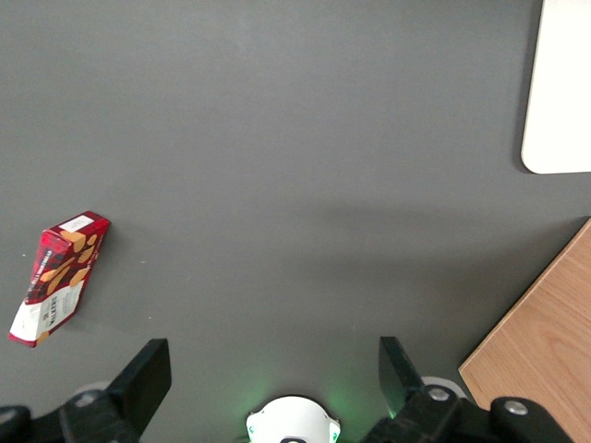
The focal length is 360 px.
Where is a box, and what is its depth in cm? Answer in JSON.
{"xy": [68, 249], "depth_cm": 51.0}
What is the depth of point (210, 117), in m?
0.540
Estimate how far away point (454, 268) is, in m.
0.609
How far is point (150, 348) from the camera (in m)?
0.134
